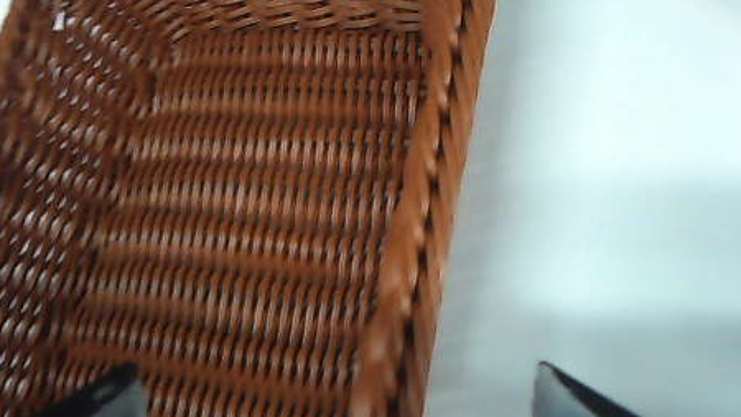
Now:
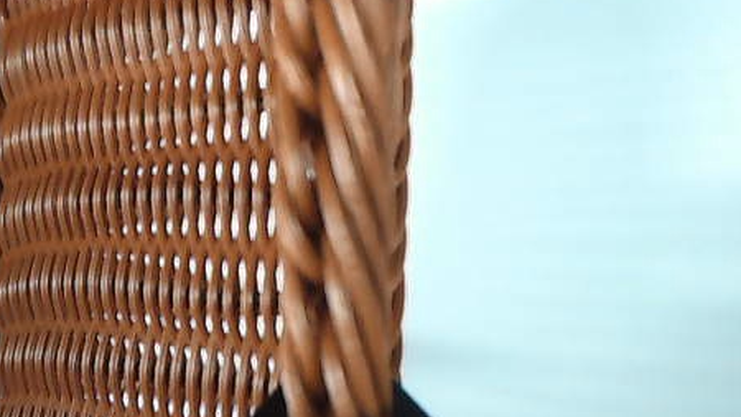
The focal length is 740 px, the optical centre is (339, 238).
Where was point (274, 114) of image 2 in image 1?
moved
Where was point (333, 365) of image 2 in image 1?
moved
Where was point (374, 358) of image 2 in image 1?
moved
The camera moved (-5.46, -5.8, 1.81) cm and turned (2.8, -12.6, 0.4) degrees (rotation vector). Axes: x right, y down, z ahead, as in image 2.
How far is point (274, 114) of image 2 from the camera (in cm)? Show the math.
Match in image 1: it moved, so can't triangulate
Depth by eye ≈ 9.8 cm
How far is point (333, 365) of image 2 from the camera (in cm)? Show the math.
Match in image 1: it moved, so can't triangulate
Depth by eye ≈ 9.7 cm
